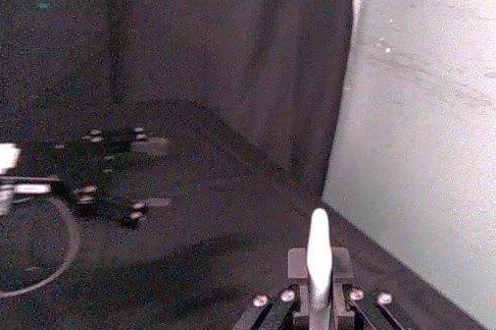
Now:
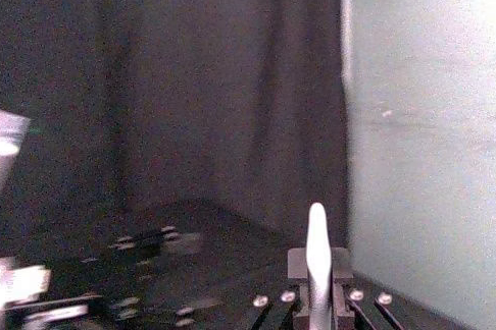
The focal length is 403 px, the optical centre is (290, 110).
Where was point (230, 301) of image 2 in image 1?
[193, 202]
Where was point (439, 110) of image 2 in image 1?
[438, 57]
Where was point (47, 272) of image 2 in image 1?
[18, 151]
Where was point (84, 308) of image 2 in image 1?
[47, 187]
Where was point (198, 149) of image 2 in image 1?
[194, 55]
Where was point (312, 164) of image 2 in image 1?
[305, 88]
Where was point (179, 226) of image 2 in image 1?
[164, 126]
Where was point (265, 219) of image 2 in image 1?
[251, 132]
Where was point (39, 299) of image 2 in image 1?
[7, 174]
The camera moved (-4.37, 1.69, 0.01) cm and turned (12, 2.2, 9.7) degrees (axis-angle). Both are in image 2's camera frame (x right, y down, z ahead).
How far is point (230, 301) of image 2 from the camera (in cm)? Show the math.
In image 1: (193, 202)
Lens distortion: small
Without the rotation = (193, 202) rotated by (-12, -2.2, -9.7) degrees = (194, 316)
Shift in x = 194 - 230 = -36 px
Pixels from centre = 194 - 290 = -96 px
Depth = (focal length * move right - pixels from centre * move ahead) / shift = (403 * (-4.37) - (-96) * 0.01) / (-36) = (-1761.11 - (-0.96)) / (-36) = -1760.15 / (-36) = 48.9 cm
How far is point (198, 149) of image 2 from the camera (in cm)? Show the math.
In image 1: (194, 55)
Lens distortion: small
Without the rotation = (194, 55) rotated by (-12, -2.2, -9.7) degrees = (177, 158)
Shift in x = 177 - 198 = -21 px
Pixels from centre = 177 - 290 = -113 px
Depth = (focal length * move right - pixels from centre * move ahead) / shift = (403 * (-4.37) - (-113) * 0.01) / (-21) = (-1761.11 - (-1.13)) / (-21) = -1759.98 / (-21) = 83.8 cm
